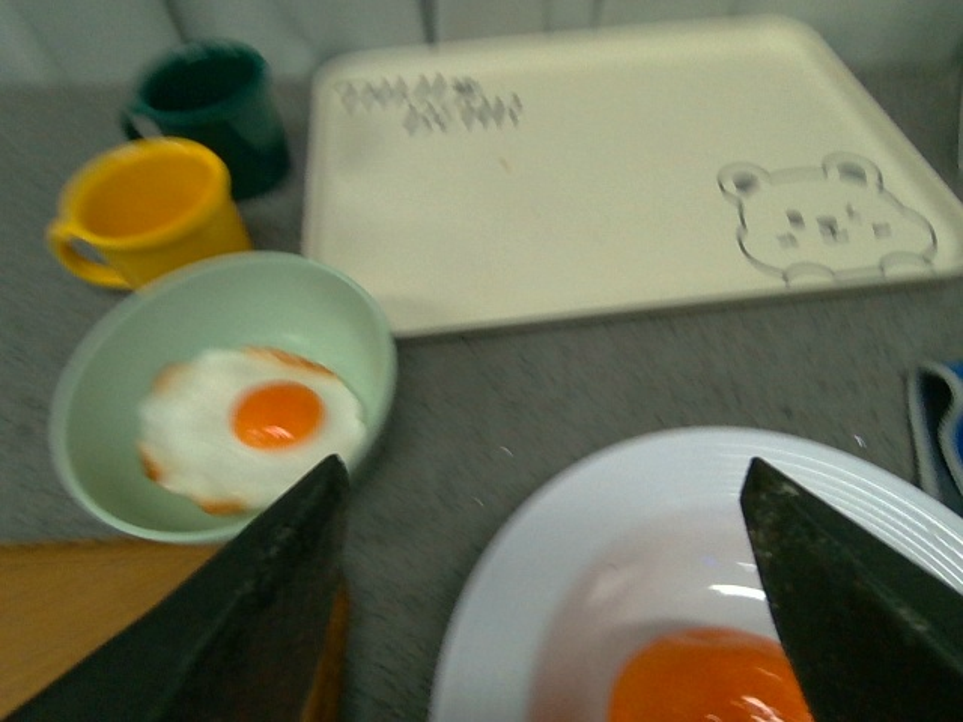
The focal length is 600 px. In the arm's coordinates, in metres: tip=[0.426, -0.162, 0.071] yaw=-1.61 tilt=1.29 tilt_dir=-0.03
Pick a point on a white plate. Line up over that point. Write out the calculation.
White plate: at (626, 549)
Spot straight below the gripper: (513, 705)
Error right in the image ≈ 0.046 m
Error up in the image ≈ 0.055 m
Image right, in the arm's axes = (cos(yaw), sin(yaw)) = (cos(-1.61), sin(-1.61)) = (-0.039, -0.999)
Image up, in the arm's axes = (-sin(yaw), cos(yaw)) = (0.999, -0.039)
Move = error right × image right + error up × image up = 0.046 × (-0.039, -0.999) + 0.055 × (0.999, -0.039) = (0.053, -0.048) m
New position = tip + move = (0.426, -0.162) + (0.053, -0.048) = (0.479, -0.210) m
Distance to move = √(0.053² + (-0.048)²) = 0.072 m
Lined up already (within 0.02 m)? 0.072 ≥ 0.02, so no
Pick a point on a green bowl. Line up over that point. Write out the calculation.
Green bowl: at (286, 301)
Spot straight below the gripper: (513, 705)
Error right in the image ≈ -0.105 m
Error up in the image ≈ 0.167 m
Image right, in the arm's axes = (cos(yaw), sin(yaw)) = (cos(-1.61), sin(-1.61)) = (-0.039, -0.999)
Image up, in the arm's axes = (-sin(yaw), cos(yaw)) = (0.999, -0.039)
Move = error right × image right + error up × image up = -0.105 × (-0.039, -0.999) + 0.167 × (0.999, -0.039) = (0.171, 0.098) m
New position = tip + move = (0.426, -0.162) + (0.171, 0.098) = (0.597, -0.064) m
Distance to move = √(0.171² + 0.098²) = 0.197 m
Lined up already (within 0.02 m)? 0.197 ≥ 0.02, so no
